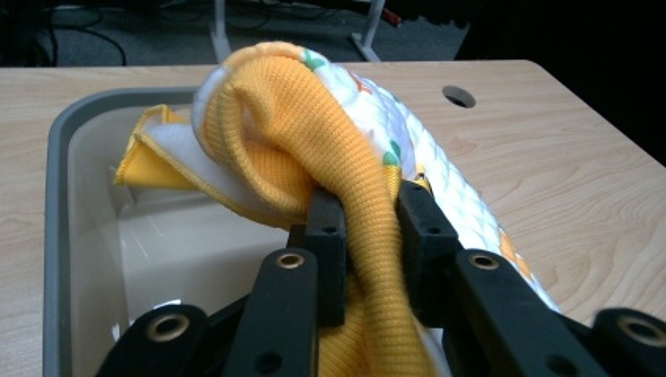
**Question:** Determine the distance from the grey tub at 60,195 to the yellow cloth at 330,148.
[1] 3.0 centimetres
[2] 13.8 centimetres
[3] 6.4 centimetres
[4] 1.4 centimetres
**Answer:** 2

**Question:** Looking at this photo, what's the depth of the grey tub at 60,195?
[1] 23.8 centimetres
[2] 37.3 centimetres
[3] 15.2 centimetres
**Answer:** 3

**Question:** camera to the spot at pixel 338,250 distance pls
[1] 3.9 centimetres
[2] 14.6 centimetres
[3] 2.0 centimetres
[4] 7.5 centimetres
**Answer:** 4

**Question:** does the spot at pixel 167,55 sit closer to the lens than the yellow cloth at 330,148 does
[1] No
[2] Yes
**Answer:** 1

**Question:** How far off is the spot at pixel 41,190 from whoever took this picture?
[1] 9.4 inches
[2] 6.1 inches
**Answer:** 1

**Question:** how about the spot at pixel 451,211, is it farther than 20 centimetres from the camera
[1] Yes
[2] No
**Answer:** 2

